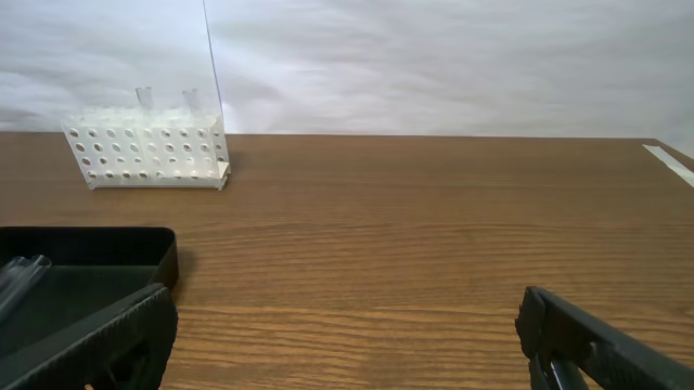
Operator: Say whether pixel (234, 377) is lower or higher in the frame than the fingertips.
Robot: Pixel (234, 377) is lower in the frame.
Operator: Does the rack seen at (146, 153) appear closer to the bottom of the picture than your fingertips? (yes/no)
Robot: No.
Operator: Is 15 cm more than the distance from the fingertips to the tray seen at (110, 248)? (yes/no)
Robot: No
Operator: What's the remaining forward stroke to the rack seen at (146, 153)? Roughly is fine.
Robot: 12 in in the pointing direction.
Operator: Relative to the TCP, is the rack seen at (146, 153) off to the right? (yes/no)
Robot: No
